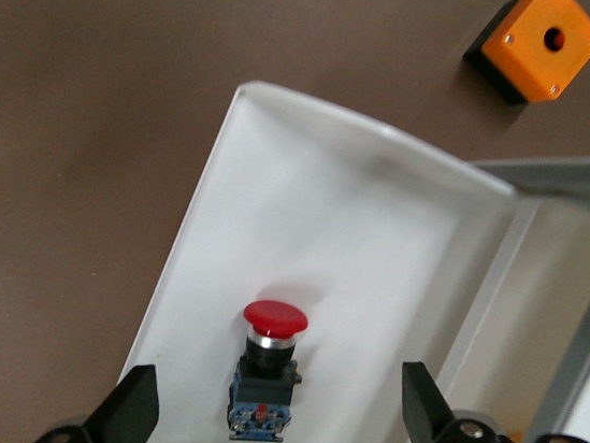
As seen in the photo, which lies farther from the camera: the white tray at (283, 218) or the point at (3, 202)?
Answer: The point at (3, 202) is further away.
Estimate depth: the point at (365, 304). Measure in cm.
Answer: 27.4 cm, roughly.
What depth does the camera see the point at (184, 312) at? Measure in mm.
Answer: I'd say 255 mm.
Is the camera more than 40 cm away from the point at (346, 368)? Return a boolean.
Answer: False
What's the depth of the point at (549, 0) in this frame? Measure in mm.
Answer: Around 351 mm.
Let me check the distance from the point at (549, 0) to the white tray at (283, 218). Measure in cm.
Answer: Just about 31.3 cm.
